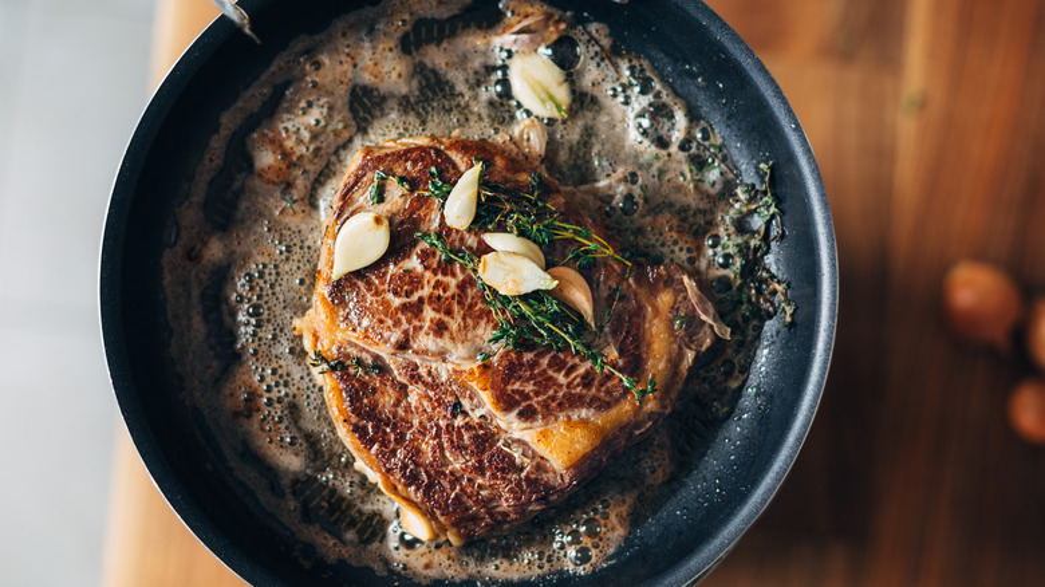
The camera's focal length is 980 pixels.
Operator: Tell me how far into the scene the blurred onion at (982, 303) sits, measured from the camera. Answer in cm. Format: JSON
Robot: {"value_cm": 42.4}
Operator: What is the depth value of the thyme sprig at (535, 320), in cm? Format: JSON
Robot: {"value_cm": 35.7}
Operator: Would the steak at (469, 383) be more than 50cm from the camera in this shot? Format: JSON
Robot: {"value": false}
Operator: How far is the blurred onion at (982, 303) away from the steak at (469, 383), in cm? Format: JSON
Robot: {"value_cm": 22.8}
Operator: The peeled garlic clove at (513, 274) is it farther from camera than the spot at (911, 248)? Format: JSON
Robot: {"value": false}
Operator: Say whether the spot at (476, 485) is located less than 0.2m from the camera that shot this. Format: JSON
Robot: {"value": false}
